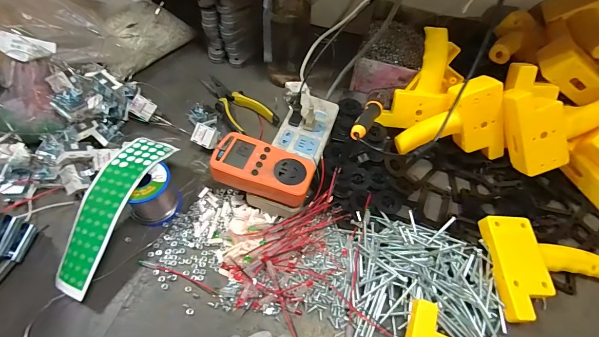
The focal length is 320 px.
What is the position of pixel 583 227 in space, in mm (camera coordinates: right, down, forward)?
(410, 85, 458)

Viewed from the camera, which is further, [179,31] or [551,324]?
[179,31]

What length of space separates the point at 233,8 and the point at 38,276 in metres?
0.50

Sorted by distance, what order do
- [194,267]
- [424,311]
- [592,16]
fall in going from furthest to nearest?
[592,16] > [194,267] > [424,311]

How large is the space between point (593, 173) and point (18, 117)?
0.84 m

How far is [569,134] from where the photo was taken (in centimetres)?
45.6

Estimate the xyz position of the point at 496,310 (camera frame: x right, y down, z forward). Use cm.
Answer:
(24.1, 17.3, 38.9)

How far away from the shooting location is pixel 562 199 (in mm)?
496

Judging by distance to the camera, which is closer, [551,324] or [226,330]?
[226,330]

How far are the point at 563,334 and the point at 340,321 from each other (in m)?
0.28

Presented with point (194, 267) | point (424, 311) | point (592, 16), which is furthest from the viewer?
point (592, 16)

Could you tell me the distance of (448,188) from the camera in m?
0.50

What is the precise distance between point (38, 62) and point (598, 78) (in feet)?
2.65

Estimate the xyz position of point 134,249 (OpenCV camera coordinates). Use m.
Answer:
(-0.210, 0.104, 0.405)

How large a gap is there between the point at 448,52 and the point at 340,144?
21.9cm

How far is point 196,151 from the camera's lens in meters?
0.52

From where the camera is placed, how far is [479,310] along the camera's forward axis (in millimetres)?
375

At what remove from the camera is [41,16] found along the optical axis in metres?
0.50

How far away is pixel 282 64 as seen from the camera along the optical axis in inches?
23.55

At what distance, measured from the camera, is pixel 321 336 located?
360mm

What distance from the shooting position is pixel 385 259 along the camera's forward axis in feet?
1.31

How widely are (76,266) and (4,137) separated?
0.21 m

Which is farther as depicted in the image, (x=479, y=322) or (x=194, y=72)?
(x=194, y=72)
